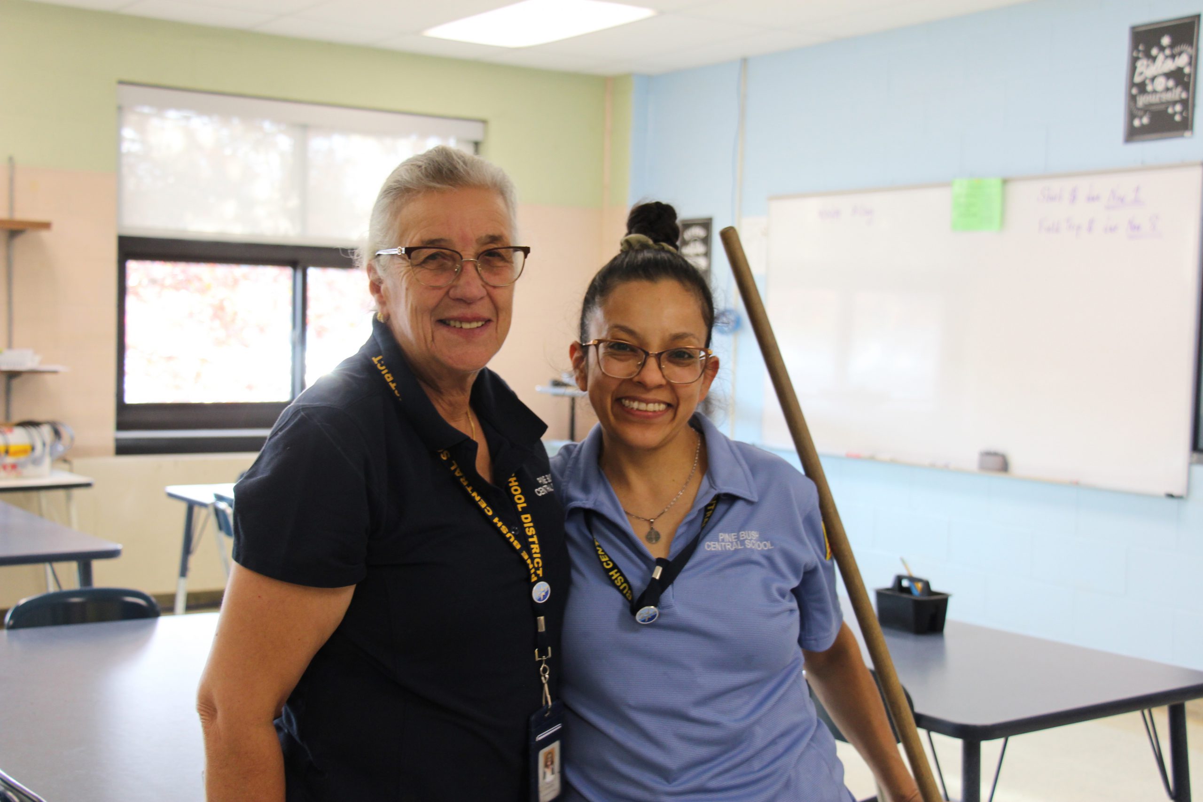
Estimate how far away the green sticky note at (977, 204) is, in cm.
464.8
